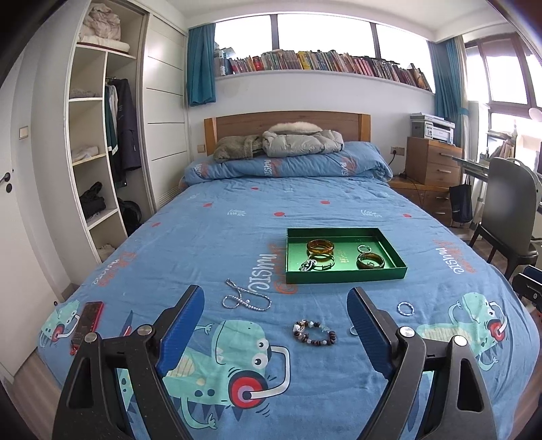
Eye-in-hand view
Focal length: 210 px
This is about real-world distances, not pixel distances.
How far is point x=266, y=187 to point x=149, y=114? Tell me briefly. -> Best guess: 108.1 centimetres.
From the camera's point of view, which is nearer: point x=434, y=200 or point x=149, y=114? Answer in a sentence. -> Point x=149, y=114 sits closer.
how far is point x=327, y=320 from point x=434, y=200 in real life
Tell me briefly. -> About 187.0 centimetres apart.
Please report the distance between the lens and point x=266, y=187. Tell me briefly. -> Roughly 120.4 centimetres from the viewpoint.
